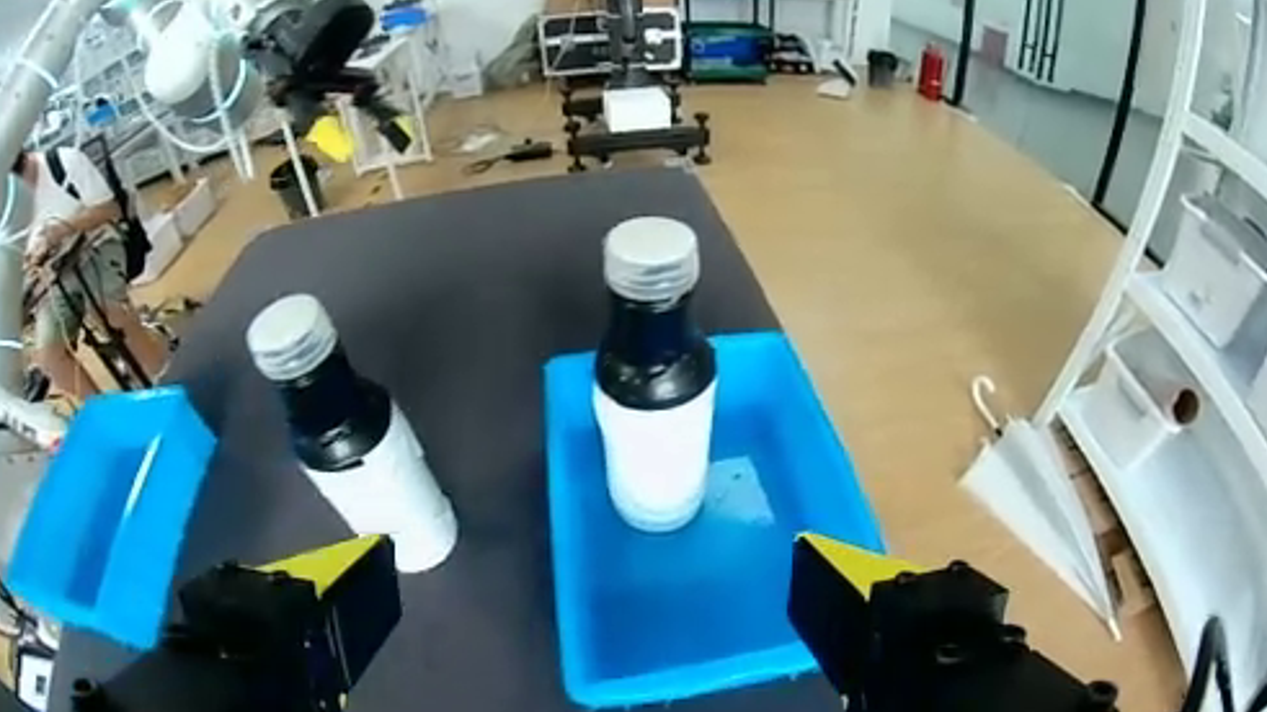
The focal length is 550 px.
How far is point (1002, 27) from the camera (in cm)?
254.1
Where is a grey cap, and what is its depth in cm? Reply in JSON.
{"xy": [651, 254], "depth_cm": 22.3}
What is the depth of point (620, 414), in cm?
26.8
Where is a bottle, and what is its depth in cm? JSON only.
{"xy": [357, 447], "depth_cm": 24.6}
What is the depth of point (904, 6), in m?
3.469
